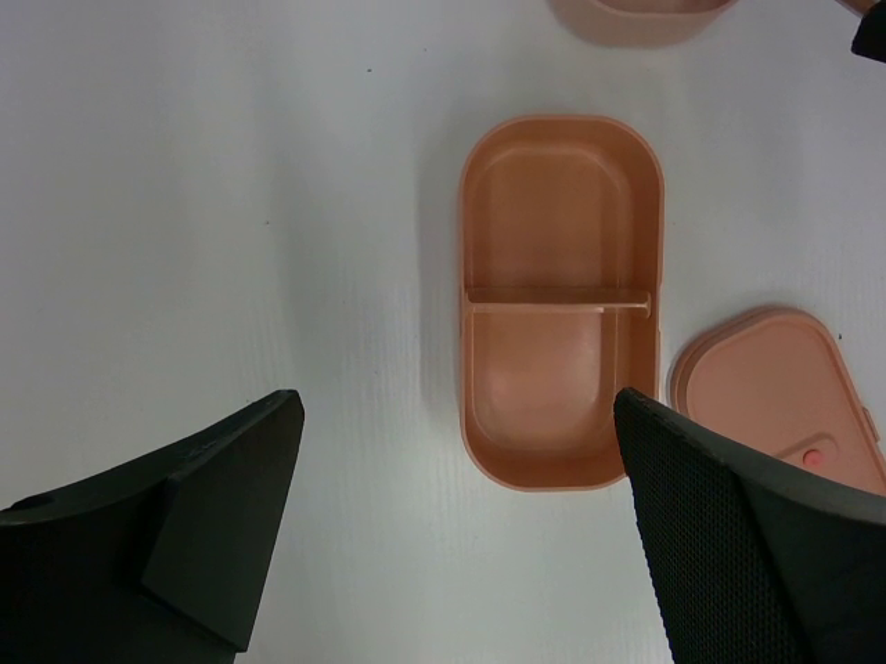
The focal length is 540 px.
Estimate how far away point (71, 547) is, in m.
0.06
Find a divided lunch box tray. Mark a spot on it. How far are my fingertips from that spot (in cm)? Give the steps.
Where the fingertips would meet: at (453, 402), depth ≈ 14.9 cm
Divided lunch box tray: at (561, 190), depth ≈ 30.1 cm
Forward = object depth - fingertip depth = 30.1 - 14.9 = 15.2 cm
Right of the fingertips ≈ 6.1 cm
Down from the fingertips ≈ -9.9 cm
Straight-line distance = √(forward² + right² + down²) = √(15.2² + 6.1² + (-9.9)²) = 19.1 cm
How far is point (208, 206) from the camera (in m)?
0.30
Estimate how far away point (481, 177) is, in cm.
29.8
